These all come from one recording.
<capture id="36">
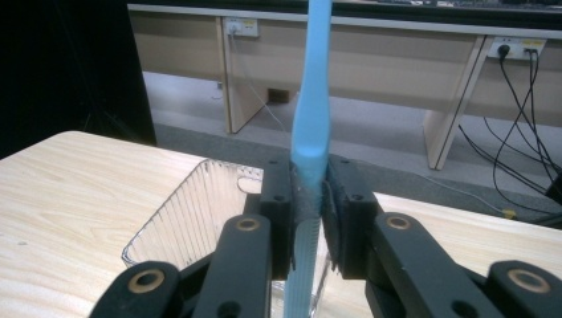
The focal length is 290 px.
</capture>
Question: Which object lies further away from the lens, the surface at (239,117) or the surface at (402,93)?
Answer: The surface at (239,117).

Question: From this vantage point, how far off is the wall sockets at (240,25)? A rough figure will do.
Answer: Roughly 5ft.

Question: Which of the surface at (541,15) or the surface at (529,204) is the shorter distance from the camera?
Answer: The surface at (541,15).

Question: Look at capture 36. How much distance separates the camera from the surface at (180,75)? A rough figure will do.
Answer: Roughly 6ft.

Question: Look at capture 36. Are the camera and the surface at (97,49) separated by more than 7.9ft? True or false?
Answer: False.

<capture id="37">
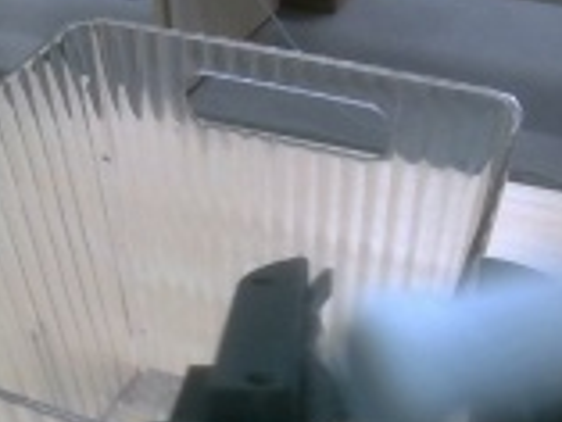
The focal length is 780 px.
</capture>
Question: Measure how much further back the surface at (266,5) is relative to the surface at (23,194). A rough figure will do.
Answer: Roughly 6ft.

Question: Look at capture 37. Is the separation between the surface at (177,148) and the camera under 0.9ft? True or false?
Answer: True.

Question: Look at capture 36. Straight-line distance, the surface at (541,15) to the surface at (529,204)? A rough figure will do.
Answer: Roughly 3ft.

